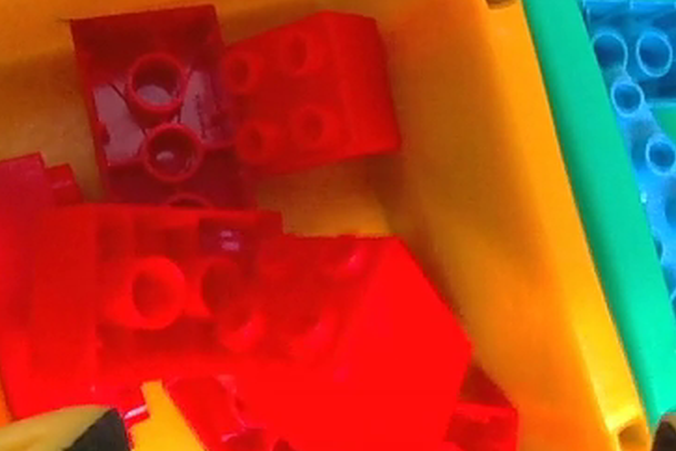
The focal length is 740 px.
### Does the width of the red lego at (308, 81) exceed 2 centimetres? (Y/N)
Y.

### depth of the red lego at (308, 81)
[centimetres] Round it. Just the number.
16

